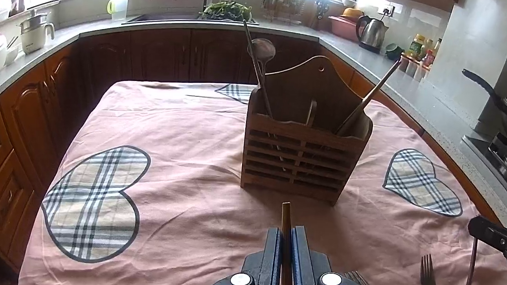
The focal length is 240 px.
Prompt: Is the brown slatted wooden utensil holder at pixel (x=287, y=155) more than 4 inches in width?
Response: yes

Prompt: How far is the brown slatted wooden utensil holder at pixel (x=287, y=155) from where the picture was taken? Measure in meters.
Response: Around 0.302 meters.

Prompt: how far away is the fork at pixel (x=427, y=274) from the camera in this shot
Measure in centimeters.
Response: It's roughly 27.5 centimeters from the lens.

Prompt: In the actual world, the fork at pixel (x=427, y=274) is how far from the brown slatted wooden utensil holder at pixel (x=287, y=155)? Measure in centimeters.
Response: Close to 25.8 centimeters.

